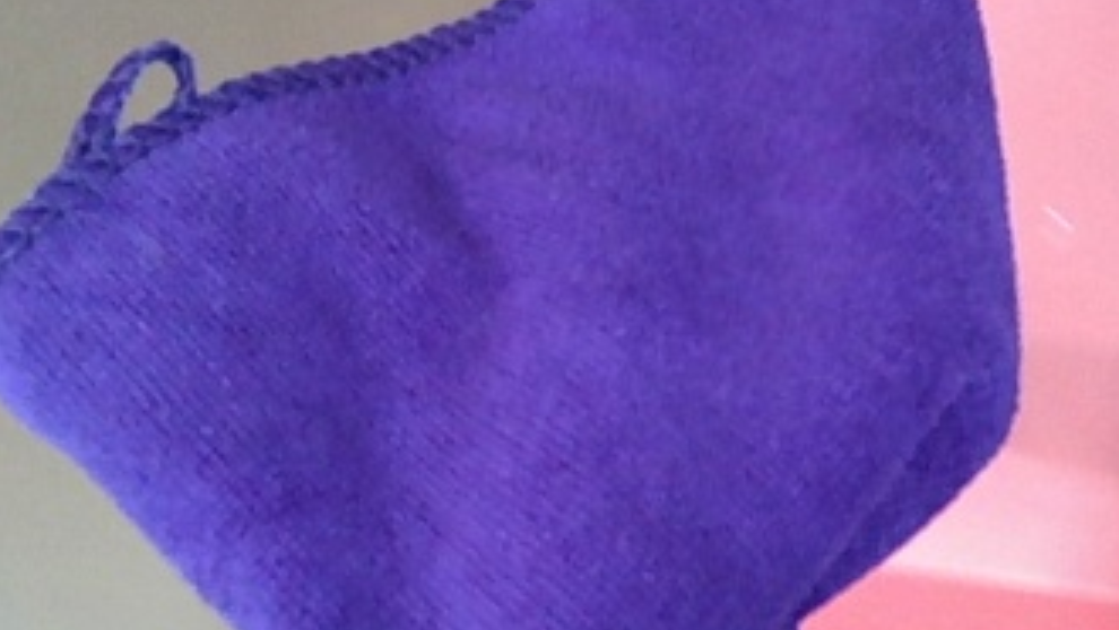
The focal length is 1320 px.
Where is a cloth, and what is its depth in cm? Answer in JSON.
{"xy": [520, 350], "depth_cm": 15.0}
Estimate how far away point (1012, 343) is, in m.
0.16
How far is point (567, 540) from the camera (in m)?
0.15
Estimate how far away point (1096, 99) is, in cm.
41.6
